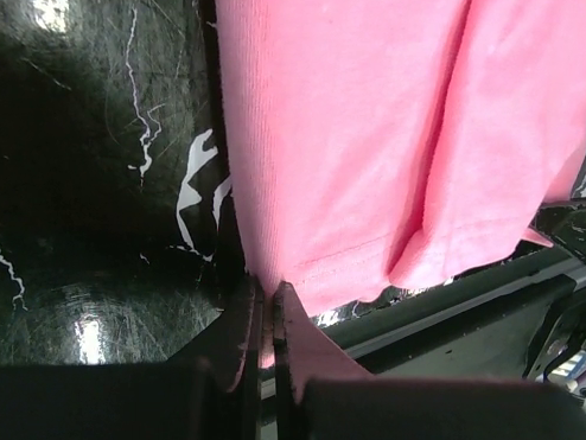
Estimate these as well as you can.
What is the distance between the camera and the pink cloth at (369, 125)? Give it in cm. approx. 14.4 cm
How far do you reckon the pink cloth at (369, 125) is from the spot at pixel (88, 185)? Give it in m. approx. 0.083 m
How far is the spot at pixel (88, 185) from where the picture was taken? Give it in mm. approx. 106 mm
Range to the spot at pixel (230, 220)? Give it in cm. approx. 13.5 cm
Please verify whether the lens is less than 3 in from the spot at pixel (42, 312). no
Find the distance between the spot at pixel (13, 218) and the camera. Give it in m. approx. 0.100 m
